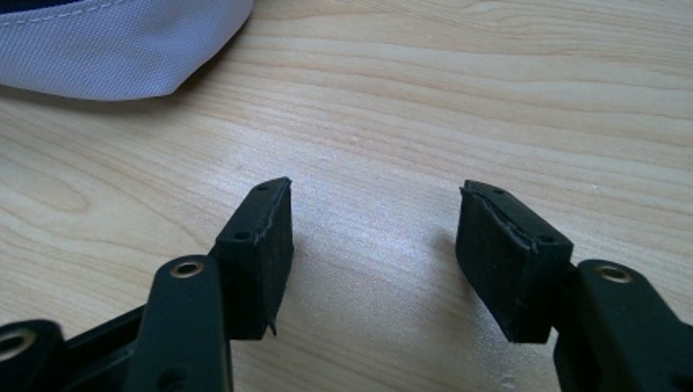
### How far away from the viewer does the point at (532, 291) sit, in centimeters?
The camera is 6.8 centimeters from the point at (532, 291).

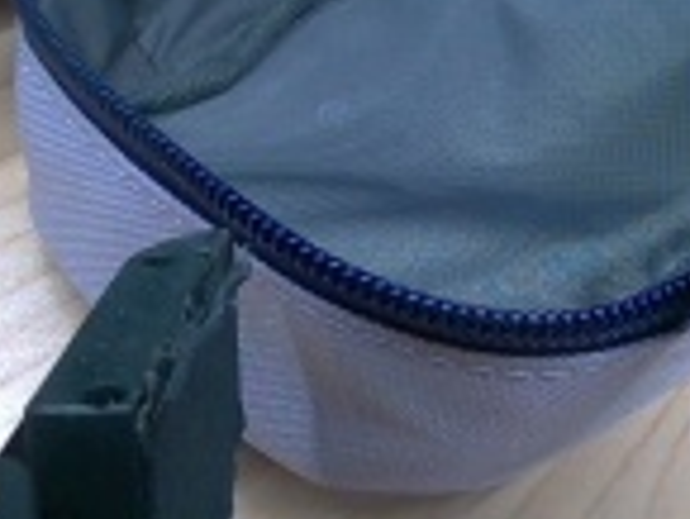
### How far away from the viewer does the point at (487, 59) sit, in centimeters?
The camera is 18.2 centimeters from the point at (487, 59).

